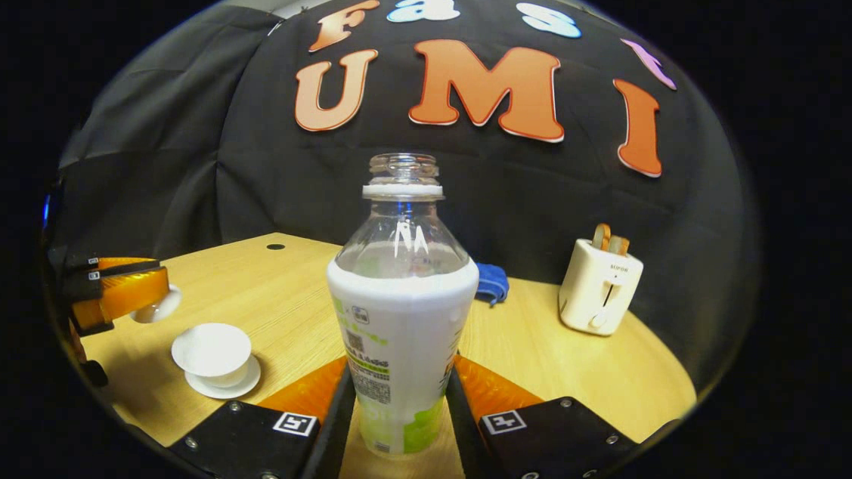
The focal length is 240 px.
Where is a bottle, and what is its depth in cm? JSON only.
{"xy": [403, 272], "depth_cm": 7.4}
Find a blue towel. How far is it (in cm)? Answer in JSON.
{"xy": [494, 281], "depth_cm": 41.6}
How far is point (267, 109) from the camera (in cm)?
57.0
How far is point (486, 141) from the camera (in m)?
0.422
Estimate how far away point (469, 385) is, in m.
0.097
